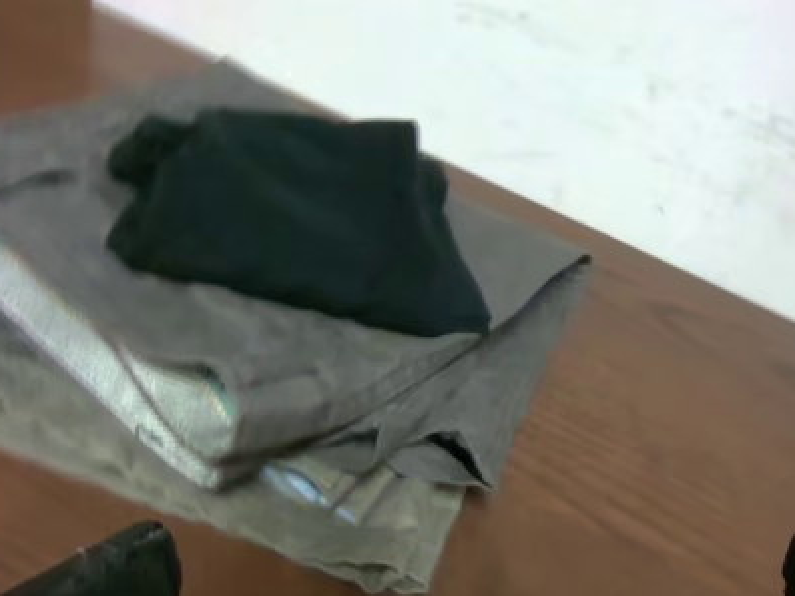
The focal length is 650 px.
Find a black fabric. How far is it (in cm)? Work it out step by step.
Position in the image: (285, 210)
Opposite edges: (129, 208), (451, 231)
Span in pixels = √((451 − 129)² + (231 − 208)²) = 323 px
Real span ≈ 15.6 cm
Distance from the camera = focal length × real span ÷ span in pixels = 650 × 15.6 ÷ 323 = 31.4 cm
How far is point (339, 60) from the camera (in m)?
0.584
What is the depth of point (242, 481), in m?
0.251
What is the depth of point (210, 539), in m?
0.241
